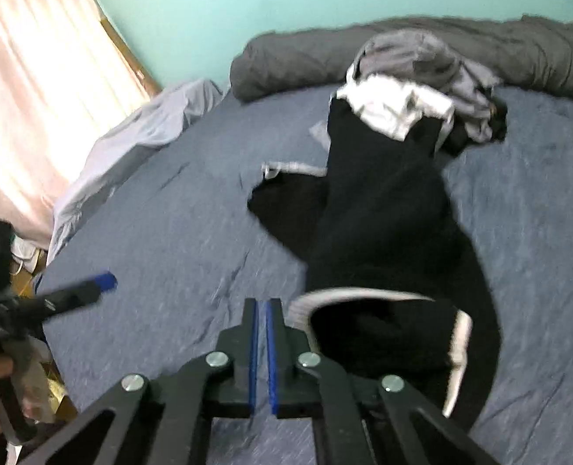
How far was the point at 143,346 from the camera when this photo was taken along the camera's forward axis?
365 millimetres

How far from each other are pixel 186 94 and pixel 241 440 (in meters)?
1.438

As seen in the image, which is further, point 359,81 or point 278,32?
point 278,32

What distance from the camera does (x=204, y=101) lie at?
126.0 cm

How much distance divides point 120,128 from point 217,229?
1.255 metres

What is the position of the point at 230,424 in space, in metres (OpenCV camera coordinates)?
(-0.060, 0.222, 0.249)

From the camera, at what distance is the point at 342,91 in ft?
2.225

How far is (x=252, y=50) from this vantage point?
913 mm

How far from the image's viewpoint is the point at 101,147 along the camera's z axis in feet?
3.772

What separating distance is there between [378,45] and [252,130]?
0.489m

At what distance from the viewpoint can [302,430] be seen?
0.744 ft

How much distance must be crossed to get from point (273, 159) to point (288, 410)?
0.603 m

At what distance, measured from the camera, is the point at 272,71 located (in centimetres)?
89.2

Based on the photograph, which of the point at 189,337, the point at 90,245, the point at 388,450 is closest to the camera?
the point at 388,450

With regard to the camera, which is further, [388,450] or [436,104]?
[436,104]

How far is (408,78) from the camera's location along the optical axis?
0.439 m

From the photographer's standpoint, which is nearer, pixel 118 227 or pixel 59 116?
pixel 118 227

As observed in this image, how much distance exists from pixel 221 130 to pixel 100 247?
603 mm

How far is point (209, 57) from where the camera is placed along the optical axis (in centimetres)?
131.7

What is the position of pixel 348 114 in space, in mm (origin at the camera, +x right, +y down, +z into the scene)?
(133, -244, 515)

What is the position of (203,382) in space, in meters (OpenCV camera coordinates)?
(-0.023, 0.043, 0.065)

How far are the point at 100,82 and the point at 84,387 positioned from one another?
6.378 feet

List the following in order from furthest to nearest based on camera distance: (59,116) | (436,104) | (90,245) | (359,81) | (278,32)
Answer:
(59,116) → (278,32) → (90,245) → (359,81) → (436,104)
